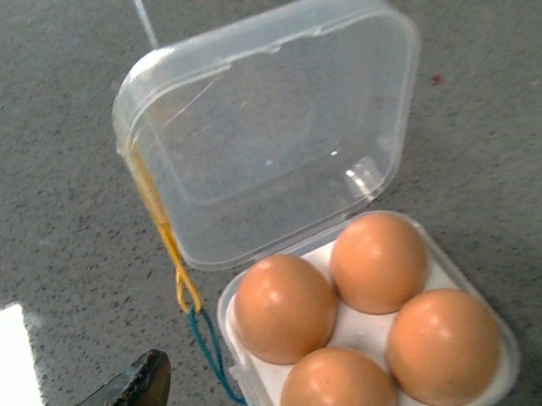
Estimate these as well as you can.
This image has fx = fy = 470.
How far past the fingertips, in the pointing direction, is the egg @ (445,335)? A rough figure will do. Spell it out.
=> five centimetres
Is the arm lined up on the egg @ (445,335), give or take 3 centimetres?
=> no
